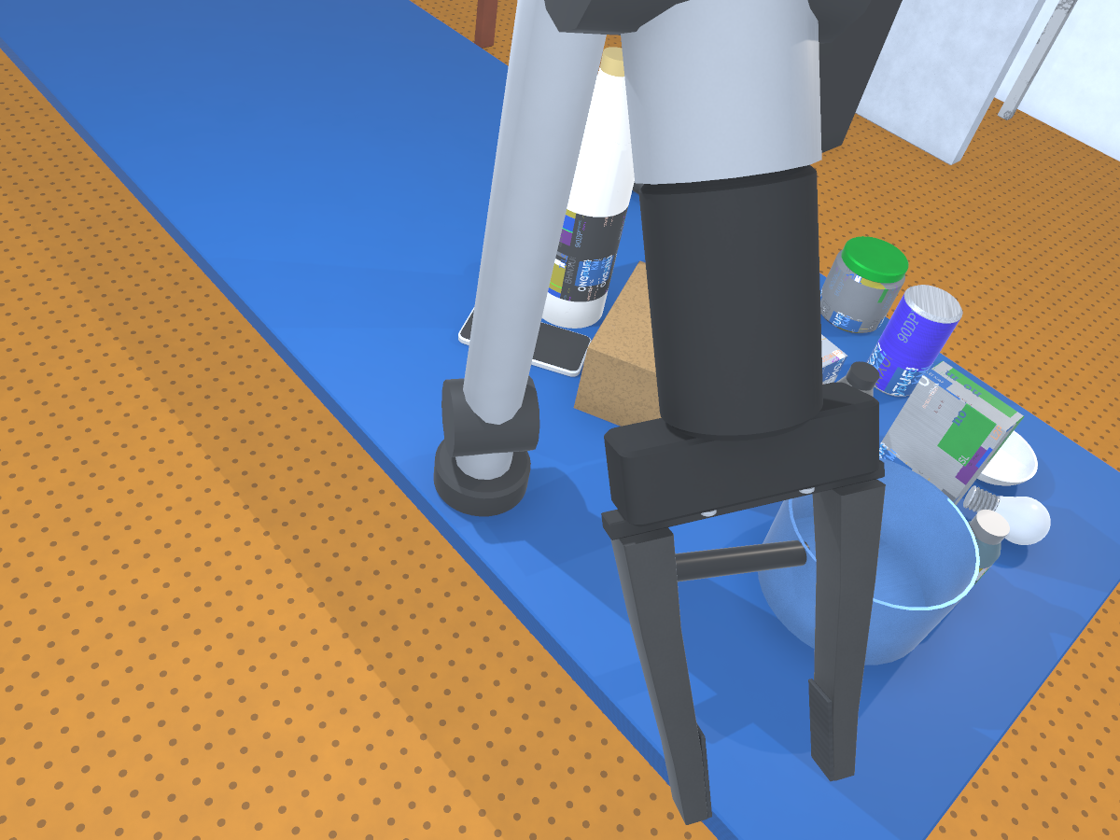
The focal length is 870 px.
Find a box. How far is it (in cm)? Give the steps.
Position in the image: (948, 430)
Edge pixels: (920, 474), (979, 386)
Span in the image = sqrt((979 - 920)^2 + (474 - 386)^2) = 106 px
Physical span ≈ 10.3 cm
Depth = focal length * physical span / span in the image = 870 * 10.3 / 106 = 84.5 cm
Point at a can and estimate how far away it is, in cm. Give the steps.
Position in the image: (914, 338)
Edge pixels: (884, 392), (941, 289)
Span in the image = sqrt((941 - 884)^2 + (392 - 289)^2) = 118 px
Physical span ≈ 13.2 cm
Depth = focal length * physical span / span in the image = 870 * 13.2 / 118 = 97.3 cm
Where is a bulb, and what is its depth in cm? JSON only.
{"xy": [1017, 513], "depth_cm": 87.0}
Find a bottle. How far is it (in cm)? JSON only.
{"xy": [595, 204], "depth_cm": 90.9}
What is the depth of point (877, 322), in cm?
109.8
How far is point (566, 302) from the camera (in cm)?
100.3
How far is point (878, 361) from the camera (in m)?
1.019
